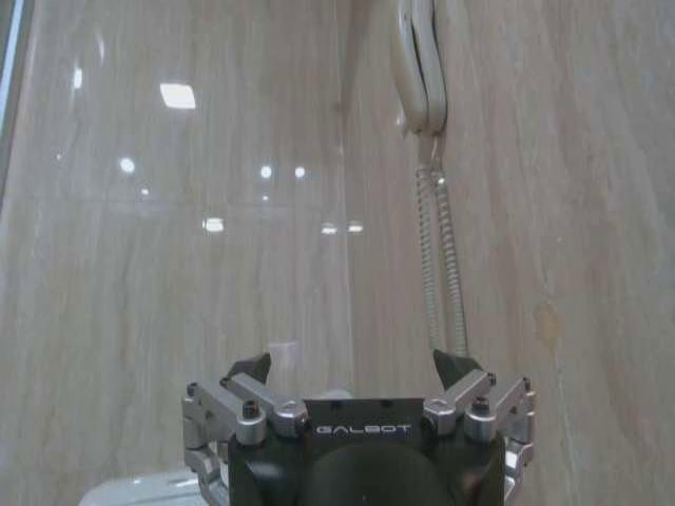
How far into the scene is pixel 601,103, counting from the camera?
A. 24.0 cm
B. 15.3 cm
A.
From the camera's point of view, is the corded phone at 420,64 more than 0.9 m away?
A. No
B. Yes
A.
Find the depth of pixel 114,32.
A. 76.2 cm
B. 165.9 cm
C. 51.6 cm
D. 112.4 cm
D.
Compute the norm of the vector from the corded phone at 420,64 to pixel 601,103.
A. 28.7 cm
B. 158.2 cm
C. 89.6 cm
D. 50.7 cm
A.
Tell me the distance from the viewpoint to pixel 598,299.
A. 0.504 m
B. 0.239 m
B.
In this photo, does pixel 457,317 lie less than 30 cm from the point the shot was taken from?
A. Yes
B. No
B.
